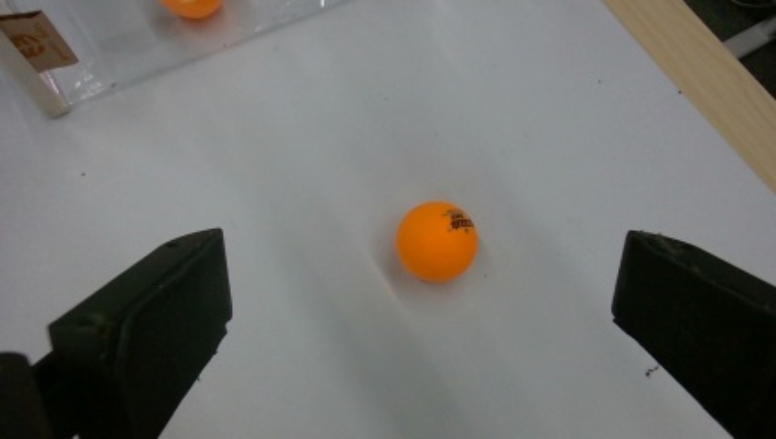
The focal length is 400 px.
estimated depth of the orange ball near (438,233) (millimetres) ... 181
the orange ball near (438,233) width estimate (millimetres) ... 38
